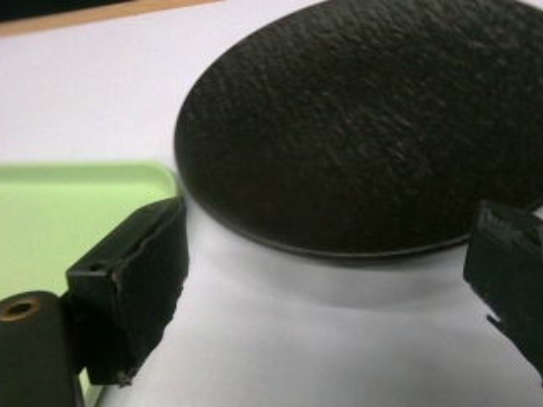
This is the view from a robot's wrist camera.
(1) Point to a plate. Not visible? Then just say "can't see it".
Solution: (392, 122)
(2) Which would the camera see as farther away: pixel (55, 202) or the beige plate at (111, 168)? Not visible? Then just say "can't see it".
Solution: can't see it
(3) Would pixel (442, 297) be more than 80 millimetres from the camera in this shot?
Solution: Yes.
